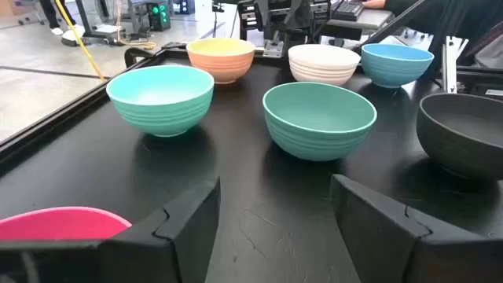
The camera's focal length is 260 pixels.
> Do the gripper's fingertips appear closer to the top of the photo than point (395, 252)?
Yes.
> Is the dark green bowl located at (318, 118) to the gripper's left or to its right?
Right.
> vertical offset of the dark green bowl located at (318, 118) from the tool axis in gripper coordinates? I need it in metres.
Down 0.045 m.
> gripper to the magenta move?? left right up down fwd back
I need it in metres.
Left 0.146 m, then down 0.059 m, then forward 0.053 m.
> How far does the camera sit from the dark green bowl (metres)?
0.409 m.
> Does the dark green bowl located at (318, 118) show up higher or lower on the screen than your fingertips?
Higher.
